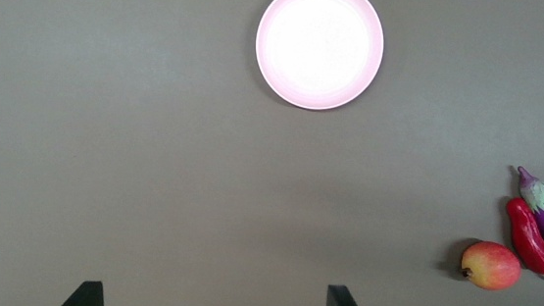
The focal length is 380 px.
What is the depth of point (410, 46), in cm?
61.7
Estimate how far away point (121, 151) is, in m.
0.65
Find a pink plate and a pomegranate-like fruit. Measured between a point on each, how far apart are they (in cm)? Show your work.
Pink plate: at (321, 43), depth ≈ 61.3 cm
Pomegranate-like fruit: at (489, 265), depth ≈ 59.6 cm
Difference across the image ≈ 44.2 cm
Depth difference = 61.3 - 59.6 = 1.7 cm
Straight-line distance = √(difference across the image² + depth difference²) = √(44.2² + 1.7²) = 44.2 cm
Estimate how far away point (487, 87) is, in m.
0.62
